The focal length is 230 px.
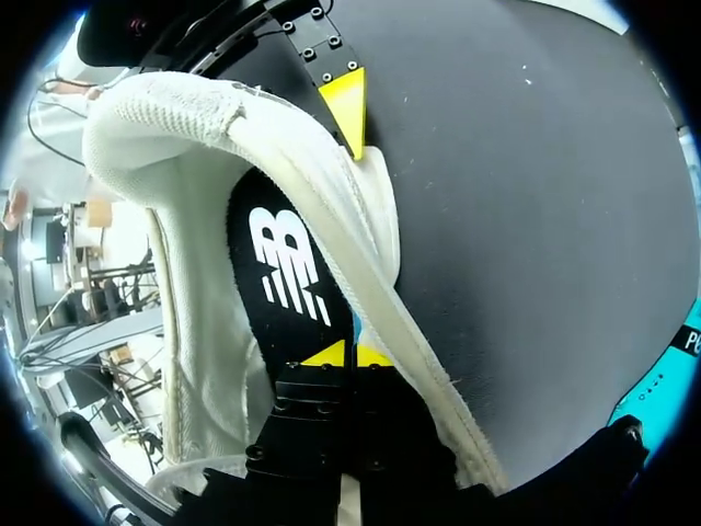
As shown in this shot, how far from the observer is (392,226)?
0.112 metres

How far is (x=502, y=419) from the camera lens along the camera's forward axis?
10.7 centimetres

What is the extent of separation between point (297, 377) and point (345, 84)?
112 mm

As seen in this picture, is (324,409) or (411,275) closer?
(324,409)

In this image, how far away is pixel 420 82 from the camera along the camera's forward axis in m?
0.106

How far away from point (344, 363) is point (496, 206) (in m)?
0.106

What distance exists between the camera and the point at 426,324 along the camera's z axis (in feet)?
0.388

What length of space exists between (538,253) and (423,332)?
80 millimetres

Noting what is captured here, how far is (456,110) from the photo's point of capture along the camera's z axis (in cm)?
10.2

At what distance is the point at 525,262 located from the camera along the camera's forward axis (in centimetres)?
10.0

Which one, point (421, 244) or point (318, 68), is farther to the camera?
point (421, 244)

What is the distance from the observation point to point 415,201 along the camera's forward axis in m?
0.115

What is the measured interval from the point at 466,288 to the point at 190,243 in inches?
5.09

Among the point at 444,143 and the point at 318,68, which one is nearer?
the point at 318,68

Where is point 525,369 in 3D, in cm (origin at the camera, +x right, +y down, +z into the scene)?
(10.8, 7.0, 10.2)

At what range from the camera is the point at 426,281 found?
0.117m

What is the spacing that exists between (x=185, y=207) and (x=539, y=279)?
172 millimetres

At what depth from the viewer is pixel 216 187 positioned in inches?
3.25

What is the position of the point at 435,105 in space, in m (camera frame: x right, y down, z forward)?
(0.047, -0.087, 0.105)

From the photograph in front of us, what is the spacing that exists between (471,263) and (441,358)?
2.22 inches

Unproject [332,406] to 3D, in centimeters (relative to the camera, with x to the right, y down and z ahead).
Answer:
(-0.7, 5.1, 6.9)
